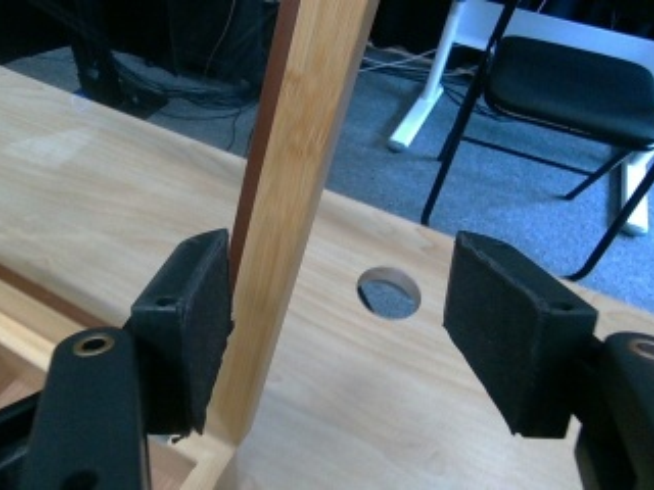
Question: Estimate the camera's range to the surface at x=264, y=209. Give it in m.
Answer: approx. 0.142 m

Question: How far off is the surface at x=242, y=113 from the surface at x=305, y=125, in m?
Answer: approx. 1.482 m

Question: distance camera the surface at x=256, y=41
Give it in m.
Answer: approx. 1.389 m

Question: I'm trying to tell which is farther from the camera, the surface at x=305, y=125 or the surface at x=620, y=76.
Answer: the surface at x=620, y=76

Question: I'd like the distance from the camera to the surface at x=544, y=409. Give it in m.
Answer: approx. 0.076 m

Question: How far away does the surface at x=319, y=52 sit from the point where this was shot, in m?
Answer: approx. 0.119 m

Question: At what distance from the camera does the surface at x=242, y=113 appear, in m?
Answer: approx. 1.518 m

